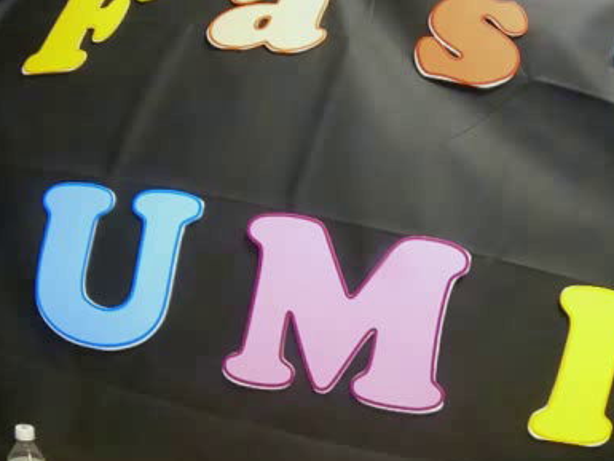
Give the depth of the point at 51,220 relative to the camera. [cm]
Estimated at 92.2 centimetres.

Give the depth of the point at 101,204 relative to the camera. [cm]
Estimated at 90.7 centimetres.

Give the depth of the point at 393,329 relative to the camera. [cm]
Estimated at 77.2 centimetres.

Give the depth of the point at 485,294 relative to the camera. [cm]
Estimated at 76.2 centimetres.

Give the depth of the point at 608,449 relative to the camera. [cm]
Estimated at 67.2 centimetres.

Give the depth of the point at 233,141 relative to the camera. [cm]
Estimated at 88.9 centimetres.

